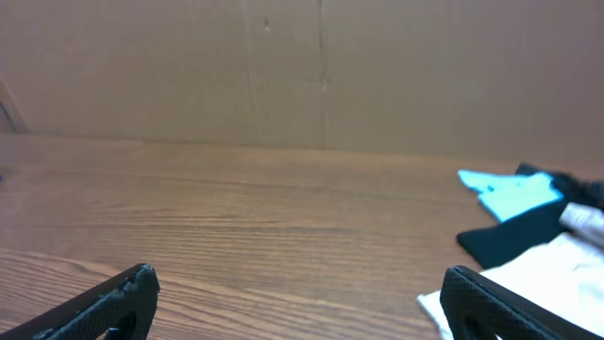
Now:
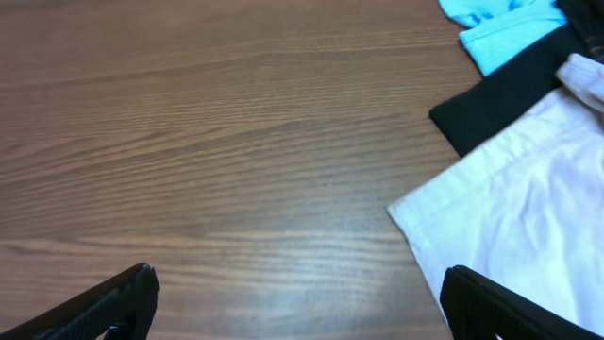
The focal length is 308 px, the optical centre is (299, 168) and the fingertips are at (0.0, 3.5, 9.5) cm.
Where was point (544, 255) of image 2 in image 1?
out of view
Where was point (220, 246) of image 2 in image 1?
[255, 300]
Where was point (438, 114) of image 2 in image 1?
[464, 238]
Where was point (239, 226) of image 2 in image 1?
[276, 288]
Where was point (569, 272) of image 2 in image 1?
out of view
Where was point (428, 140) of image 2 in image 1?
[456, 257]
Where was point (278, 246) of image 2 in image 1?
[310, 311]
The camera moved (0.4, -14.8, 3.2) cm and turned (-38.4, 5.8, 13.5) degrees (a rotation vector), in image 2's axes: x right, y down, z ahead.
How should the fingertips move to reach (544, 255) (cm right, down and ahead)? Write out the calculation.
Same point in image 1: out of view, so can't triangulate
Depth ≈ 24.6 cm
Right of the camera ≈ 19.9 cm
Down from the camera ≈ 7.0 cm
From the fingertips = (right, down, depth) − fingertips = (19.9, 7.0, 24.6) − (0.0, 3.5, 9.5) = (19.9, 3.5, 15.1) cm
Would the fingertips close on that exact spot? no
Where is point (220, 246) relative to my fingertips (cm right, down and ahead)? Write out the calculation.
Same point in image 1: (255, 300)
Lens distortion: small
Without the rotation = (255, 300) rotated by (38.4, -5.8, -13.5) degrees = (232, 97)
Disparity in y = 97 − 246 = -149 px
Pixels from centre = 97 − 168 = -71 px
Depth = (focal length × move down − pixels from centre × move ahead) / disparity = (308 × (-14.8) − (-71) × 3.2) / (-149) = (-4558.4 − (-227.2)) / (-149) = -4331.2 / (-149) = 29.1 cm
Right of the camera = (x − centre x) × depth / focal length = (220 − 299) × 29.1 / 308 = -7.5 cm
Down from the camera = (y − centre y) × depth / focal length = (246 − 168) × 29.1 / 308 = 7.4 cm
From the fingertips = (right, down, depth) − fingertips = (-7.5, 7.4, 29.1) − (0.0, 3.5, 9.5) = (-7.5, 3.9, 19.6) cm
Would the fingertips close on that exact spot? no
